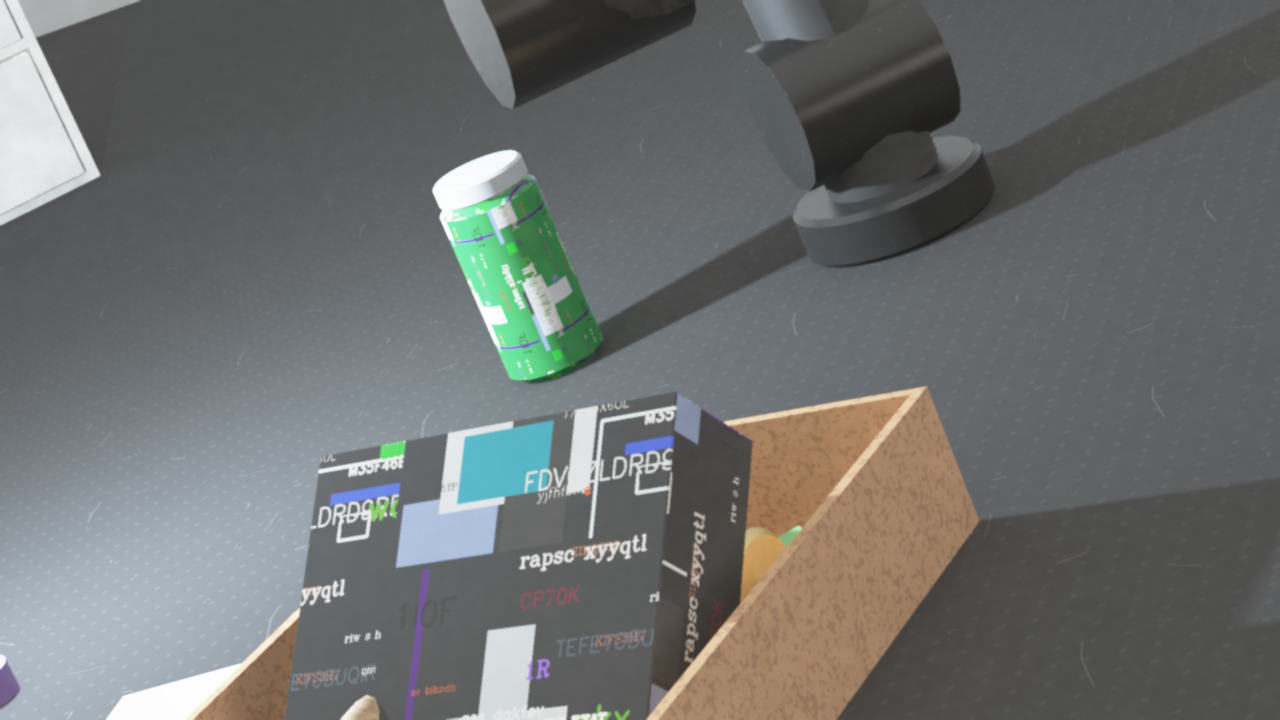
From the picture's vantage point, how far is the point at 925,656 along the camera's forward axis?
4.362 feet

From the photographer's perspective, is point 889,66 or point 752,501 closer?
point 752,501

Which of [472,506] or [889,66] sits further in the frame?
[889,66]

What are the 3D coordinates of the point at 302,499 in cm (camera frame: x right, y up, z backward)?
(-21.6, -8.9, -189.1)

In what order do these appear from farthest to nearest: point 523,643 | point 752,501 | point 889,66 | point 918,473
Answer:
1. point 889,66
2. point 752,501
3. point 918,473
4. point 523,643

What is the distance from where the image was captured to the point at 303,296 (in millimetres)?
2375

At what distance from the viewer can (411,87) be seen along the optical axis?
9.820 ft

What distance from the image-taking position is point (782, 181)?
2.140m

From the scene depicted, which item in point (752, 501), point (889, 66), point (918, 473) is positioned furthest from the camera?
point (889, 66)

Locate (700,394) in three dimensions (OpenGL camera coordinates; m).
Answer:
(0.036, -0.021, -1.778)

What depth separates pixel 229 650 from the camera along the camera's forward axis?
5.534ft

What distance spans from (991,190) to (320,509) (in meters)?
0.643

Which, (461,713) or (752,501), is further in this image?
(752,501)

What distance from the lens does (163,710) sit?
64.23 inches

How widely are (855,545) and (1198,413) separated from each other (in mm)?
222

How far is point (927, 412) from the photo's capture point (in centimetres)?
141.9

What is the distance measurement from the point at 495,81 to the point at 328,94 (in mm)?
1594

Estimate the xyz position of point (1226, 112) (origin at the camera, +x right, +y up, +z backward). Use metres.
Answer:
(0.375, 0.158, -1.886)

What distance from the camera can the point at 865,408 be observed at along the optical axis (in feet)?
4.715

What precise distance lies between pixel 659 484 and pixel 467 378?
0.706 meters

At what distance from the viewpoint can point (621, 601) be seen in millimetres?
1288

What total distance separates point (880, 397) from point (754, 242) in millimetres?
602

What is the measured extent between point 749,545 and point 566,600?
0.320ft
